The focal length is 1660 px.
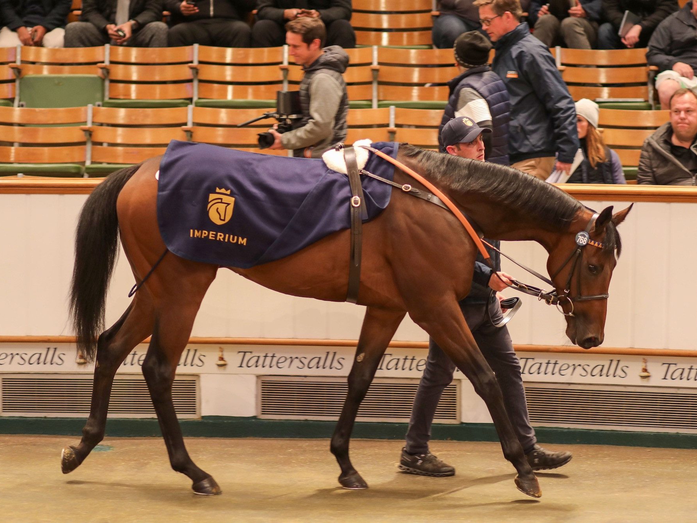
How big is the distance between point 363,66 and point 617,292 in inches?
298

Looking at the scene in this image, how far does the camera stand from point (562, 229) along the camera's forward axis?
7.53 metres

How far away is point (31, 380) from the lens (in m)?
9.65

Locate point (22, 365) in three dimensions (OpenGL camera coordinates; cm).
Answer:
(-189, -60, -961)

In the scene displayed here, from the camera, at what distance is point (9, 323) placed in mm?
9486

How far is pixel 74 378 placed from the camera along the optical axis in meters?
9.65

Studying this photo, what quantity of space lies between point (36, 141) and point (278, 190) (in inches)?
313

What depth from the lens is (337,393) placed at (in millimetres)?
9617

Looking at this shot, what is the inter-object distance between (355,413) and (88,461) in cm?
153

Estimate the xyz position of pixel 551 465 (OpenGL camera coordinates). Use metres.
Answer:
(1.00, -1.01, -8.16)

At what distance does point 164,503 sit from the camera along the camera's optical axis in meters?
7.31

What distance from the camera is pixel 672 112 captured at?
1068 centimetres

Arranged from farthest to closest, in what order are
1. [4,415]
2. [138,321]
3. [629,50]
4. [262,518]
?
[629,50], [4,415], [138,321], [262,518]

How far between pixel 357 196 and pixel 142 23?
10.8 metres

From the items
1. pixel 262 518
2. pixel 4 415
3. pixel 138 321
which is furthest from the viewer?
pixel 4 415

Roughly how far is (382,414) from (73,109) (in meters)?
6.58

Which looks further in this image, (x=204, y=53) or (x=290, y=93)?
(x=204, y=53)

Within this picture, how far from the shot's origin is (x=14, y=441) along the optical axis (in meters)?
9.42

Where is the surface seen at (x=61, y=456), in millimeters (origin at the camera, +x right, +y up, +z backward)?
(-1420, -963, -8205)

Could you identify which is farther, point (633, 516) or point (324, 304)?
point (324, 304)

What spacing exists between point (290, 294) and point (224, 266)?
2.09 feet

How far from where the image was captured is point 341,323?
9.49 meters

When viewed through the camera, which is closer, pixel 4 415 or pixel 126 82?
pixel 4 415
